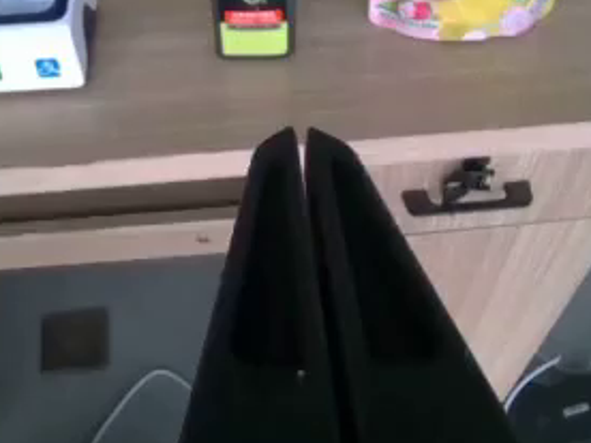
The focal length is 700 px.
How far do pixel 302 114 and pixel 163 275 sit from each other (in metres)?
0.767

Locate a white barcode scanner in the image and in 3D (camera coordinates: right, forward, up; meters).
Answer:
(20, 13), at (-0.204, 0.495, 0.154)

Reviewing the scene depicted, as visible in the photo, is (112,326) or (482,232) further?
(112,326)

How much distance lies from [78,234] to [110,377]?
0.611 meters

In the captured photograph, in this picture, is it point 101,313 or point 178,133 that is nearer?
point 178,133

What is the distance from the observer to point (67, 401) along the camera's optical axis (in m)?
1.105

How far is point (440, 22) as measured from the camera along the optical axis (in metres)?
0.557

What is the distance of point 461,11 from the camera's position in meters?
0.549

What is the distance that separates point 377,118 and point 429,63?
0.249 ft

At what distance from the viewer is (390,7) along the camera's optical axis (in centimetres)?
56.2

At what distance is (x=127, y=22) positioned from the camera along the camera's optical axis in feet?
1.906

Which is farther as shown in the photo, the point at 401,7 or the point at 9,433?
the point at 9,433

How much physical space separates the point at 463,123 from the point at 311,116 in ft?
0.369

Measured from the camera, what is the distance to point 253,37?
1.751ft

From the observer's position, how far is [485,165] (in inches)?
22.19

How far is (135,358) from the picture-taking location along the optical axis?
3.753ft

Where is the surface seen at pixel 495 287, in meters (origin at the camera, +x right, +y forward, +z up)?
(0.213, 0.773, -0.071)

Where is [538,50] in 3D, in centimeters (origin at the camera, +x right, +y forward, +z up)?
(19.5, 57.4, 13.9)
